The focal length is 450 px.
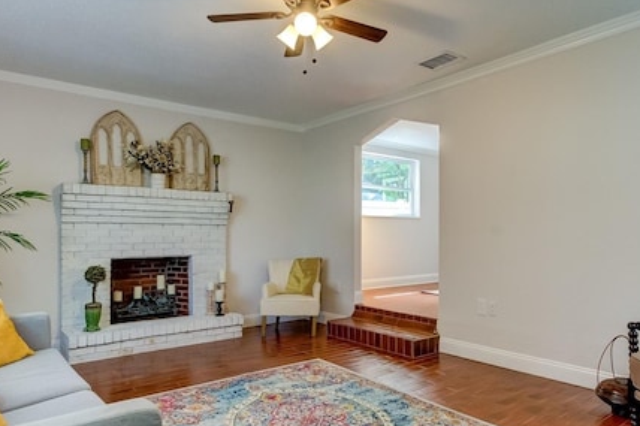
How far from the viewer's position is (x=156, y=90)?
484 centimetres

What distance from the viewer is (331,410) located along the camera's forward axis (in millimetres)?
2862

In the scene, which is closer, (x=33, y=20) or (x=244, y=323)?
(x=33, y=20)

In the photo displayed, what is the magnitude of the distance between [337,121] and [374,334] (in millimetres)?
2745

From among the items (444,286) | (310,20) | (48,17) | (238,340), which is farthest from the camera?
(238,340)

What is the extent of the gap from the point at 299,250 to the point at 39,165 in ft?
10.3

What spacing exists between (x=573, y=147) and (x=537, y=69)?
73 cm

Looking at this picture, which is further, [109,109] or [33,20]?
[109,109]

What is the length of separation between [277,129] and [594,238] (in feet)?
13.7

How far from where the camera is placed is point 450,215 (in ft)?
13.9

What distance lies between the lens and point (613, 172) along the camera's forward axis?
3.11 metres

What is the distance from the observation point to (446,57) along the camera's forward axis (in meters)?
3.79

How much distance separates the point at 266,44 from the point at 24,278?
10.5ft

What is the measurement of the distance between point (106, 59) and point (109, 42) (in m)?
0.39

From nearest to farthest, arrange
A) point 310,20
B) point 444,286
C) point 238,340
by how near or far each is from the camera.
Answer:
point 310,20
point 444,286
point 238,340

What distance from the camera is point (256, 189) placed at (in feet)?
19.5

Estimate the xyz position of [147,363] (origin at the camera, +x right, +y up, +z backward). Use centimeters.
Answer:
(-157, -139, -415)

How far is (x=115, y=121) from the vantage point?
4950 millimetres

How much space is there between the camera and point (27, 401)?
2.12 m

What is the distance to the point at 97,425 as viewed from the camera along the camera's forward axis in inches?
52.0

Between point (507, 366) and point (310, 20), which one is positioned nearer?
point (310, 20)

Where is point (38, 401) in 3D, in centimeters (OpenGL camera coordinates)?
(-130, -88, -213)

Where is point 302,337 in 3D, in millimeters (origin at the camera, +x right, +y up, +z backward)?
(-185, -1424, -5062)
